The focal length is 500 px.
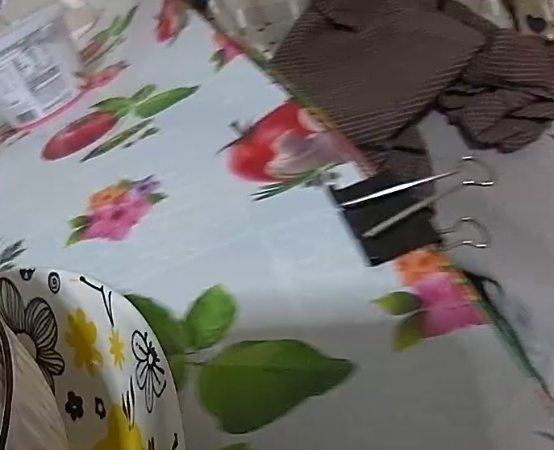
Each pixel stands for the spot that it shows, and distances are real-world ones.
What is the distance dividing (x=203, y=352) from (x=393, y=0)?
0.623 metres

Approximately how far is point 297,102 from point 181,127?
0.079 meters

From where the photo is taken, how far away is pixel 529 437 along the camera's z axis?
109 millimetres

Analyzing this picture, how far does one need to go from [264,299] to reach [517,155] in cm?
46.5

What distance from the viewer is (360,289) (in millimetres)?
176

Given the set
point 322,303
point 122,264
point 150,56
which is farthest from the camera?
point 150,56

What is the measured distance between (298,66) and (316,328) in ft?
1.761

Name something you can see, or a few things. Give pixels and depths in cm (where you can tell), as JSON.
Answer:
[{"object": "yellow floral bowl", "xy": [104, 352]}, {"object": "brown cloth", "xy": [418, 53], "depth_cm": 56.3}, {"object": "black binder clip", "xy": [402, 222], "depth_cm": 19.5}, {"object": "white plastic tub", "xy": [23, 73], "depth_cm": 38.0}]

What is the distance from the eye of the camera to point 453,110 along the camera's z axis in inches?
21.95

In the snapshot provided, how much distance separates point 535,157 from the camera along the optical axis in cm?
52.4

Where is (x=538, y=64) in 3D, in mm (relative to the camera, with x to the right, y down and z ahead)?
(319, -208, 523)

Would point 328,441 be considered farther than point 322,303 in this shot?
No

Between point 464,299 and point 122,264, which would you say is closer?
point 464,299

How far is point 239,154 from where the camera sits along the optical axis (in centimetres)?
26.5

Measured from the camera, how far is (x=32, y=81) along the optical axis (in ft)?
1.272

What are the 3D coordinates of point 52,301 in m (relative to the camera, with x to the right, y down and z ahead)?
(-0.070, 0.022, 0.144)

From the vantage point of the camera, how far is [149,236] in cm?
23.1

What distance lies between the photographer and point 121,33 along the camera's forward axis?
1.719 ft
